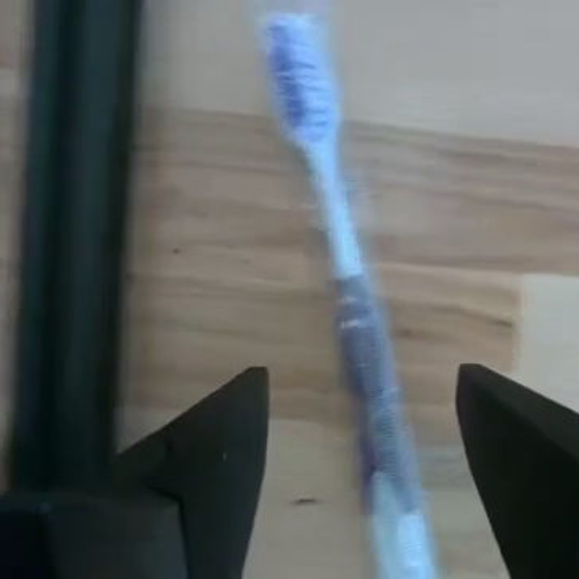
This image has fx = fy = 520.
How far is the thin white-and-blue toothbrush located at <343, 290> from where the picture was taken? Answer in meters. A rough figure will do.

Approximately 0.14 m.

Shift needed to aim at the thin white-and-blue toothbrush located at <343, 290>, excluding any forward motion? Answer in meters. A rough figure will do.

0.00 m to the left, 0.01 m up.

